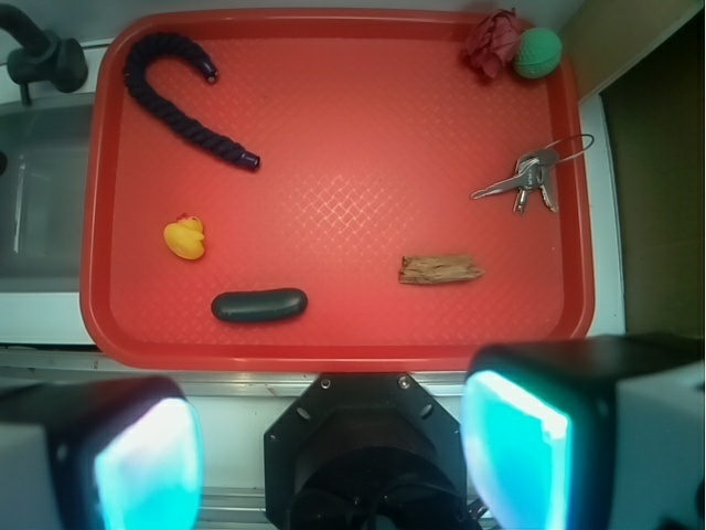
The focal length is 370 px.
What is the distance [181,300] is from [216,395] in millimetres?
81

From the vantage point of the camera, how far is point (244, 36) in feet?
1.032

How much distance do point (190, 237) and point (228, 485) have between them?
199 mm

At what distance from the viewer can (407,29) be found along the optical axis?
1.020ft

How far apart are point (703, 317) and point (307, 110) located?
0.342 meters

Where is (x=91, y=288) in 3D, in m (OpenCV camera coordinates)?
(-0.193, 0.015, 0.278)

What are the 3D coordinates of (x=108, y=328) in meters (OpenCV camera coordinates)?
(-0.181, 0.046, 0.282)

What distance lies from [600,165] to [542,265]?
11.6cm

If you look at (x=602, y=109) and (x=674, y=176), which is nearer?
(x=674, y=176)

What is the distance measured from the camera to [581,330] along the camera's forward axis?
0.920ft

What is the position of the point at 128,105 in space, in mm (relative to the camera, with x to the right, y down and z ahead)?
(-182, -145, 307)

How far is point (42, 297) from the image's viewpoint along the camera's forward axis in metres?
0.292

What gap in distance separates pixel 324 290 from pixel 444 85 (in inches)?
8.23

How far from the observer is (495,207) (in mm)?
306

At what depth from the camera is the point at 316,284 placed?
0.296 m

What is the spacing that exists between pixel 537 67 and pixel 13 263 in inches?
18.84

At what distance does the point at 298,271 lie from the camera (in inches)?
11.70

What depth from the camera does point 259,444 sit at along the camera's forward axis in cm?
28.5

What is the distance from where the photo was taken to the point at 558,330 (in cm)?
29.3

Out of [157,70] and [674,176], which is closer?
[674,176]

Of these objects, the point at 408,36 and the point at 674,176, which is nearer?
the point at 674,176
